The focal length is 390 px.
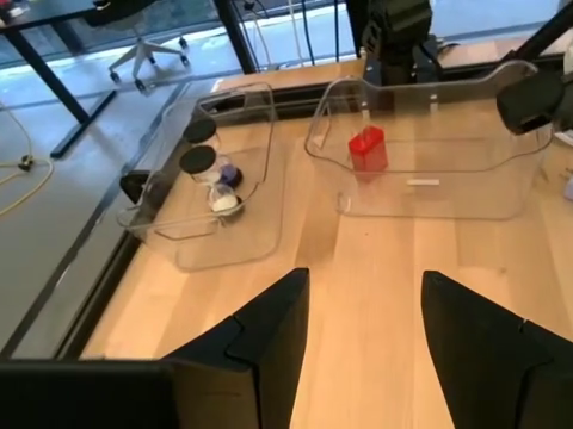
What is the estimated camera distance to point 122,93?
3.127 m

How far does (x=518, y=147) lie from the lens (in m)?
0.471

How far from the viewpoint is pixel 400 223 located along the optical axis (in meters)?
0.460

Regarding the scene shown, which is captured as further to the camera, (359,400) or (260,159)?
(260,159)

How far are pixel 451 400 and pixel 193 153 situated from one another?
0.465 meters

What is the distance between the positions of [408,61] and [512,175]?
27.9cm

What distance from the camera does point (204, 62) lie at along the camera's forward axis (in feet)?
10.176

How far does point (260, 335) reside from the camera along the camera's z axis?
0.067 meters

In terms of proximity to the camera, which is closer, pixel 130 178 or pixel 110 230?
pixel 130 178

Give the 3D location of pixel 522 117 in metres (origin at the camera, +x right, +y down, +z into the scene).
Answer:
(0.152, -0.063, 0.234)

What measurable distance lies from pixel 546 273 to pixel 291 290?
38.0 cm

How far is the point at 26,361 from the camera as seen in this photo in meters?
0.038

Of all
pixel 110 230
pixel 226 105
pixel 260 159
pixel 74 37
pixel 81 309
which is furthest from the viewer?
pixel 74 37

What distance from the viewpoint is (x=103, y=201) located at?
2.243 meters

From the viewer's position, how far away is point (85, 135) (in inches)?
111.54

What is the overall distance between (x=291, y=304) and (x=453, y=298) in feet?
0.116

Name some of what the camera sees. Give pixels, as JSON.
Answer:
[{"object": "clear trays", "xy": [438, 155]}]

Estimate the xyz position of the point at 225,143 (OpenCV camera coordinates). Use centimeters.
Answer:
(-10.4, -12.3, 69.0)
